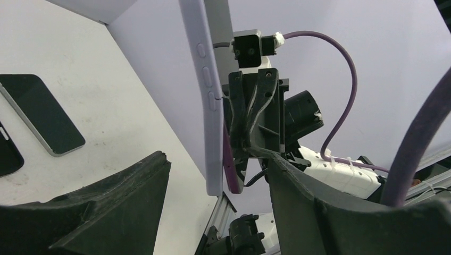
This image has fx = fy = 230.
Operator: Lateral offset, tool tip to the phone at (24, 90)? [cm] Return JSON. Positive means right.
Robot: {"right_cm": -32}
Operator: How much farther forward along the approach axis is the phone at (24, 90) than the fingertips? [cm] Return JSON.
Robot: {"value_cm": 19}
